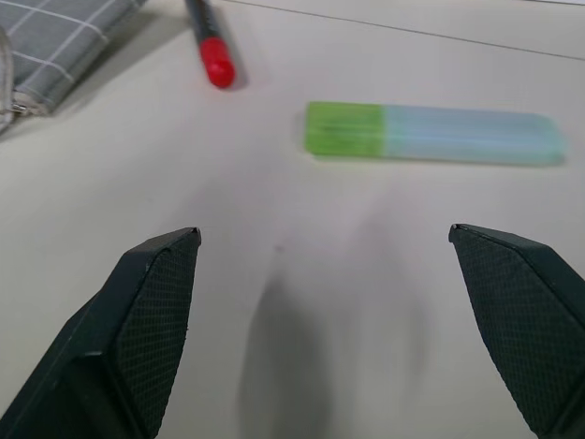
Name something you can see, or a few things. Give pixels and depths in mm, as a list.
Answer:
- highlighter (432,136): 162 mm
- marker (210,46): 208 mm

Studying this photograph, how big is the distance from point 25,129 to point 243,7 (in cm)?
17.6

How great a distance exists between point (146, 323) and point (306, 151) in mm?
133

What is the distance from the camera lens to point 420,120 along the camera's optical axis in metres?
0.166

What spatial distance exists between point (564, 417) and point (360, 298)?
0.075m

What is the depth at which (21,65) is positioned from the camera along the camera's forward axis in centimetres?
19.6

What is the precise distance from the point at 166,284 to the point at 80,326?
1.9 cm

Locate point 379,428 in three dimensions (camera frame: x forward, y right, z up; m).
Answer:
(0.112, 0.027, -0.064)

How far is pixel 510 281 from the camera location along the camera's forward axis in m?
0.075

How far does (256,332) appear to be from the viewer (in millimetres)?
126

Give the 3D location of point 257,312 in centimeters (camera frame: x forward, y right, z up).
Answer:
(13.0, -1.2, -3.3)

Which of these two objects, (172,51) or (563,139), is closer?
(563,139)

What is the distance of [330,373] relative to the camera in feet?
0.394

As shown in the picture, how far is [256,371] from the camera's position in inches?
4.68

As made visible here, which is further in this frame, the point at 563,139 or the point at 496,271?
the point at 563,139

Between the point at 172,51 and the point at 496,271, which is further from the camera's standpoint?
the point at 172,51

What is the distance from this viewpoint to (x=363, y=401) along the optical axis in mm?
116

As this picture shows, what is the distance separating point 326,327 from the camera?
12.8cm
